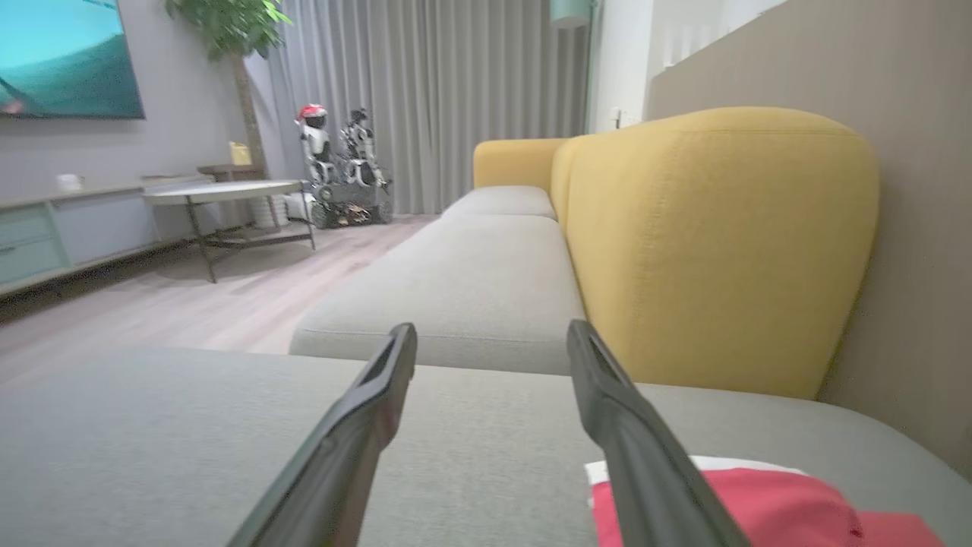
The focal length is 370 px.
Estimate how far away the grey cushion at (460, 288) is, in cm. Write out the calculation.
True size ≈ 51.2 cm
Opposite edges: (346, 281), (579, 297)
Size in the image = sqrt((579 - 346)^2 + (297 - 281)^2) = 234 px
Depth = focal length * true size / size in the image = 370 * 51.2 / 234 = 81.0 cm
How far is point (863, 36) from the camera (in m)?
0.49
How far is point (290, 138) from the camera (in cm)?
370.9
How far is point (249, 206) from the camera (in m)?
3.22
